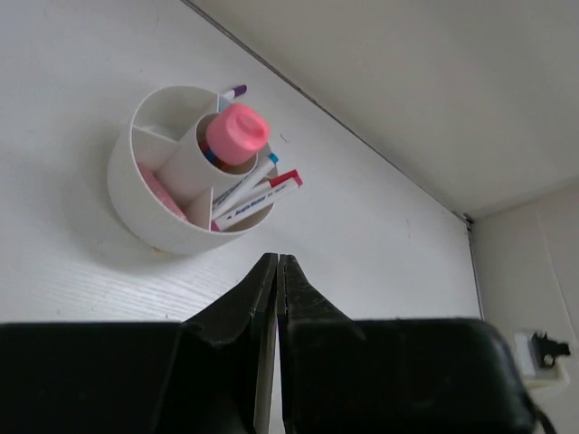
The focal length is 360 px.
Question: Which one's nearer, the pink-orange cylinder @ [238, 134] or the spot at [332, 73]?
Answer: The pink-orange cylinder @ [238, 134]

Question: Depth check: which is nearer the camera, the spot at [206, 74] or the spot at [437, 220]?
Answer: The spot at [206, 74]

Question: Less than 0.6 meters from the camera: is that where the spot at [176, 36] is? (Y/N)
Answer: Y

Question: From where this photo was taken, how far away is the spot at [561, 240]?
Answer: 0.774 meters

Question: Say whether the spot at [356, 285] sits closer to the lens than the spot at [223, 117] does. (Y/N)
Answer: N

